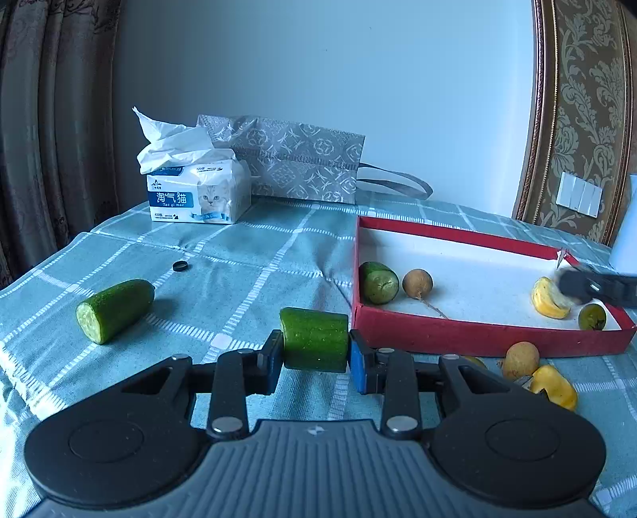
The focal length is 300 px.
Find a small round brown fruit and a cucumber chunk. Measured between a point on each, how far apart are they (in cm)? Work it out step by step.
Small round brown fruit: pixel (417, 282), depth ≈ 24.7 cm
Cucumber chunk: pixel (314, 339), depth ≈ 13.3 cm
Gap in the image plane ≈ 9.1 cm
Depth gap = 24.7 - 13.3 = 11.4 cm
Distance = sqrt(gap in the image plane^2 + depth gap^2) = sqrt(9.1^2 + 11.4^2) = 14.6 cm
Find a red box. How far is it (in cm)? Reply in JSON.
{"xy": [457, 339], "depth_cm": 18.5}
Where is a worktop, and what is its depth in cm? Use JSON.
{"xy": [238, 279], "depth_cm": 26.9}
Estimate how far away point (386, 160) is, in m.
0.72
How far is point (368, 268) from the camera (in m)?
0.24
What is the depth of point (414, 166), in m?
0.71
